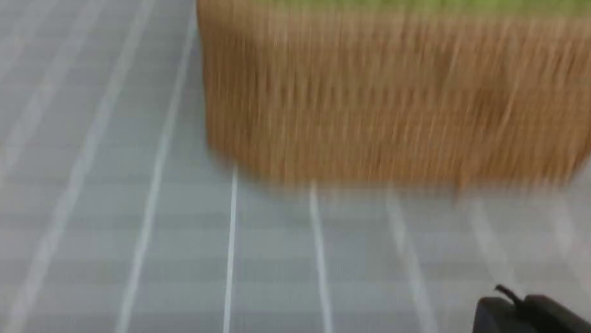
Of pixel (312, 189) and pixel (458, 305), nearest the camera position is pixel (458, 305).
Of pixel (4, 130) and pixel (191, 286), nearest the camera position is pixel (191, 286).
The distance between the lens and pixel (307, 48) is 11.8in.
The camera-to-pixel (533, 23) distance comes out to 11.9in.
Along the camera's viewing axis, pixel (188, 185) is 13.0in out.
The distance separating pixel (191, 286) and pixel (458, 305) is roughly 5.0in.
